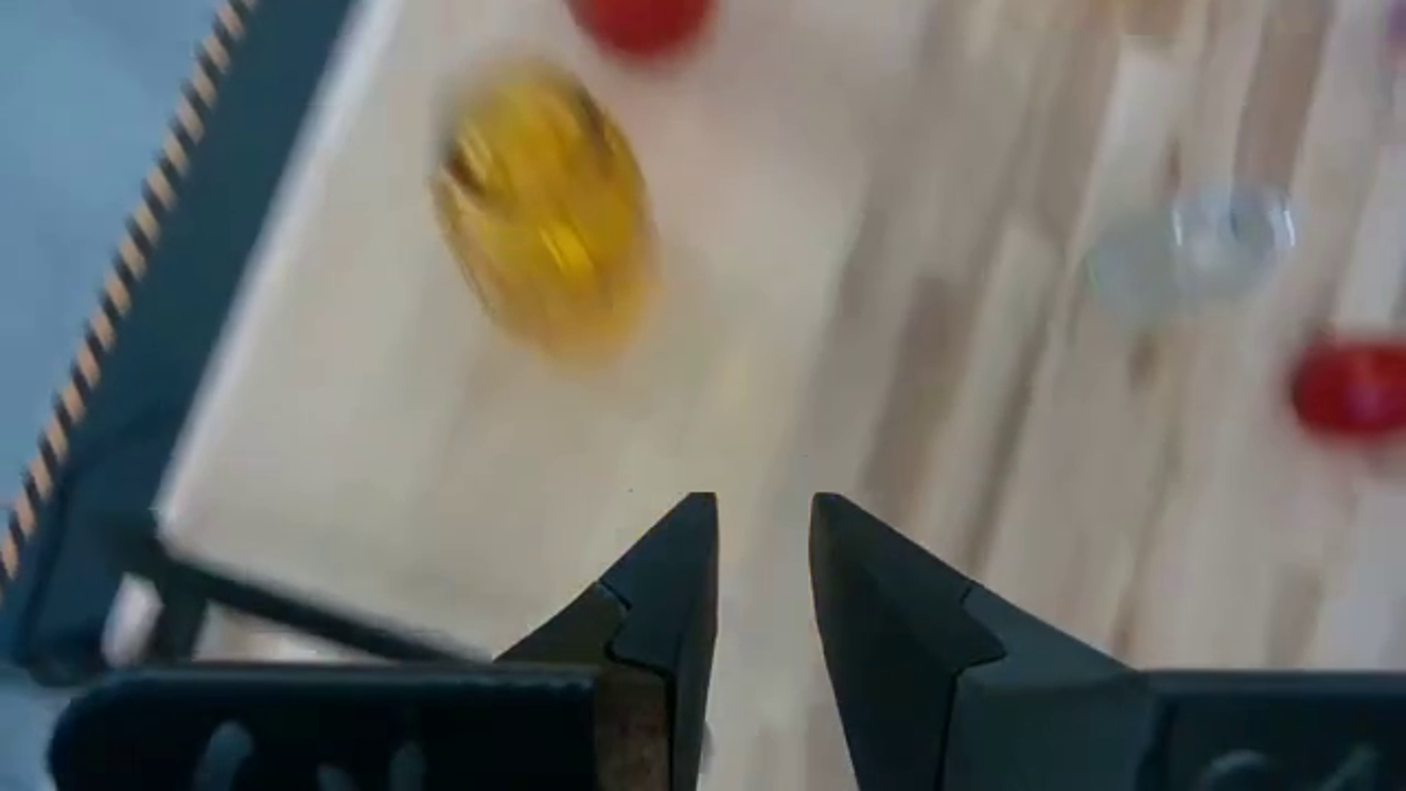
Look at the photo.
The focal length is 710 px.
checking depth order, the yellow vase at (539, 185) or the red vase at (1349, 374) nearer the camera? That's the yellow vase.
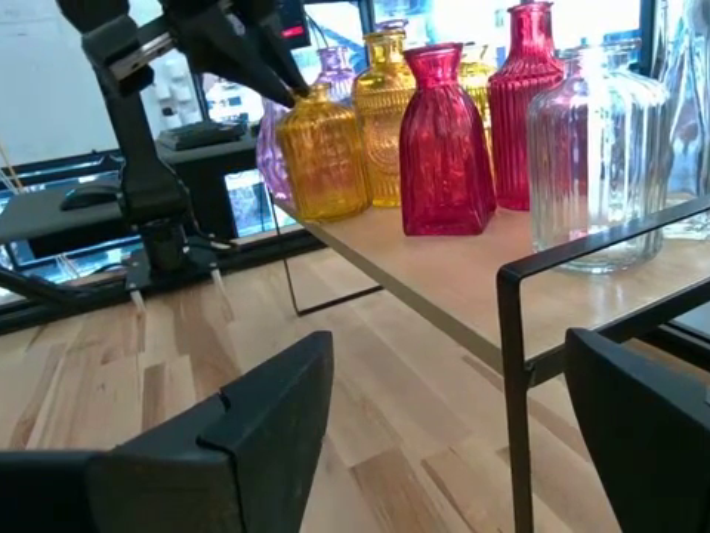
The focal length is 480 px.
checking depth order, the yellow vase at (318, 139) or the red vase at (447, 193) nearer the camera? That's the red vase.
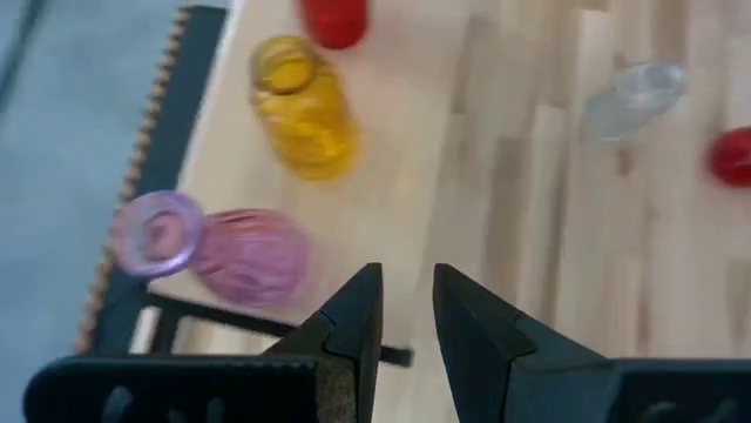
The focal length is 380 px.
checking depth order, the pink ribbed vase at (243, 248) or the red vase at (345, 18) nearer the camera? That's the pink ribbed vase.
